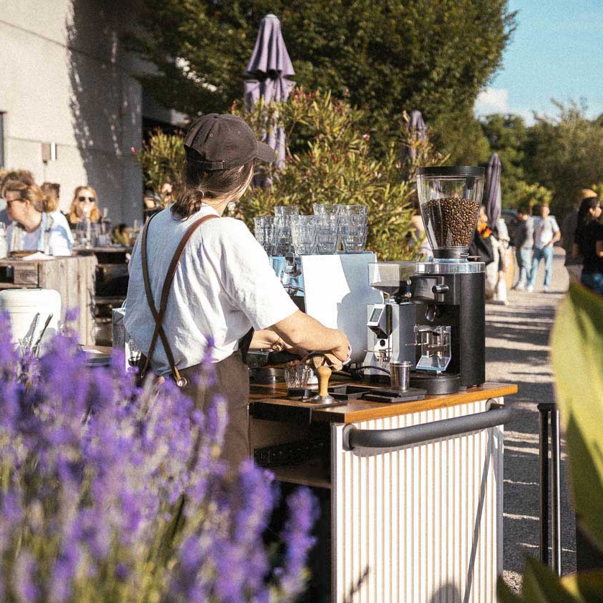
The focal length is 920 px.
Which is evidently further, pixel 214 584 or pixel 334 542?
pixel 334 542

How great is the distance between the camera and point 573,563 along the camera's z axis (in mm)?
4267

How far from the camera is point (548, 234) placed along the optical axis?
693 inches

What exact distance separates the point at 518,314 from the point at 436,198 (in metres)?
11.4

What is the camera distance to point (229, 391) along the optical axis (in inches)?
108

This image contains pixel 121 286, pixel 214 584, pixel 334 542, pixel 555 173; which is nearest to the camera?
pixel 214 584

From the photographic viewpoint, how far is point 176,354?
272cm

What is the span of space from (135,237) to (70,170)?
4.35 meters

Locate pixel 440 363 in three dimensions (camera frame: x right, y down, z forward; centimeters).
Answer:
(48, 21, 318)

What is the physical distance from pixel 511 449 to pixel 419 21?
10.9 metres

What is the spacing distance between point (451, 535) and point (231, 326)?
3.64ft

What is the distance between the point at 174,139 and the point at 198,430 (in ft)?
25.7

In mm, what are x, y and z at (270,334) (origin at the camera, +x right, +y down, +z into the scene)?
(-107, 114, 3162)

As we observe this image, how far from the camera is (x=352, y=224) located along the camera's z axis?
11.3 feet

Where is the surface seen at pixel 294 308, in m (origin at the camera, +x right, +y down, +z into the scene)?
(-0.02, 0.02, 2.70)

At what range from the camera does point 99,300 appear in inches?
307

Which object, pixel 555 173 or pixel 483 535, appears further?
pixel 555 173

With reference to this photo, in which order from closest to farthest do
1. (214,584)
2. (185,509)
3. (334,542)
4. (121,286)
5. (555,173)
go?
1. (214,584)
2. (185,509)
3. (334,542)
4. (121,286)
5. (555,173)

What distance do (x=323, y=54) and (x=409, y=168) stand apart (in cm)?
585

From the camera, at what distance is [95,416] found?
168 cm

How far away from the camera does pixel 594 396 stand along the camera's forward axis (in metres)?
1.19

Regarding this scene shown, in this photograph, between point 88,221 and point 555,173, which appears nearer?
point 88,221

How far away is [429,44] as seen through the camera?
15810 millimetres
